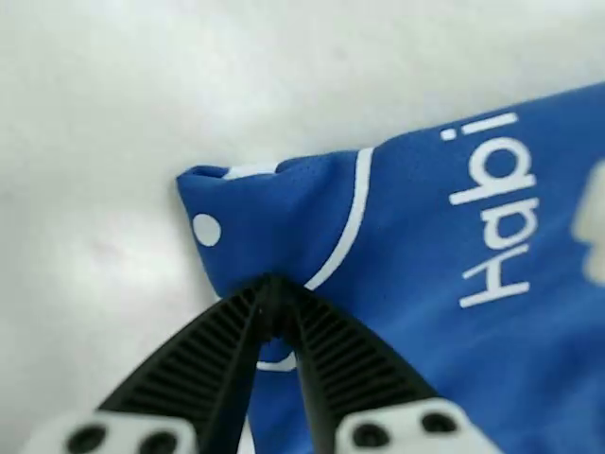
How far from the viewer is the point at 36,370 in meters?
0.167

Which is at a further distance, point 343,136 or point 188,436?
point 343,136

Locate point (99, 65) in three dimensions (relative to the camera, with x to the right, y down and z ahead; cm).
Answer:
(-6.1, -4.9, 13.0)

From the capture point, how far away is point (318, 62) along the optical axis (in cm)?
13.0

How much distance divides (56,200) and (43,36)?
0.167ft

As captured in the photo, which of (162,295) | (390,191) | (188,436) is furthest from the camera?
(162,295)

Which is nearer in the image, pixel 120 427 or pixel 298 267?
pixel 120 427

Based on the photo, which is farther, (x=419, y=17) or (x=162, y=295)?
(x=162, y=295)

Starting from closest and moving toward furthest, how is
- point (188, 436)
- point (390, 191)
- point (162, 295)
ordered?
point (188, 436), point (390, 191), point (162, 295)

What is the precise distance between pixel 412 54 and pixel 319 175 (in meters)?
0.047

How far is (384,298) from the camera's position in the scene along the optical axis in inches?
5.40

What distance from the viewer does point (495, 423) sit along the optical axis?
0.160 metres

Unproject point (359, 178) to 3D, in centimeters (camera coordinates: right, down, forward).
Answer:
(1.7, -1.4, 12.3)

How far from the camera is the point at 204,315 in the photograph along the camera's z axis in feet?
0.355

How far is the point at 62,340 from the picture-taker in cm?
16.2

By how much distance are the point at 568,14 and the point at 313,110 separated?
7.9 cm

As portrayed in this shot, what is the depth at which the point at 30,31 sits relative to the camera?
126 mm

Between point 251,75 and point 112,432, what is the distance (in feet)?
0.333

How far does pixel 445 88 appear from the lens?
13.2 centimetres

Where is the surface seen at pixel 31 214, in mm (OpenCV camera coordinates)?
(-92, -5, 145)

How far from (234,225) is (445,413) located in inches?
3.09

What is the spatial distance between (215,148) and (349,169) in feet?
0.148

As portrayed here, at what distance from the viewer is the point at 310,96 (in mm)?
133
